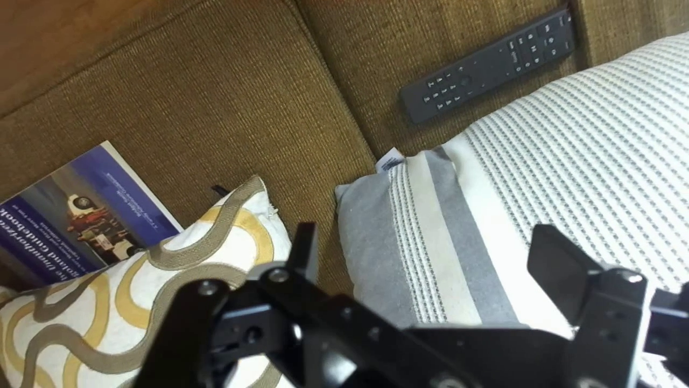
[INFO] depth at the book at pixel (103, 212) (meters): 0.498
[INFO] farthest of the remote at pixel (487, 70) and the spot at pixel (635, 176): remote at pixel (487, 70)
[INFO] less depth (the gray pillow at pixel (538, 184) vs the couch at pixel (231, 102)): gray pillow
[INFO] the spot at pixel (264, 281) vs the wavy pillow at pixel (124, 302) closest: spot at pixel (264, 281)
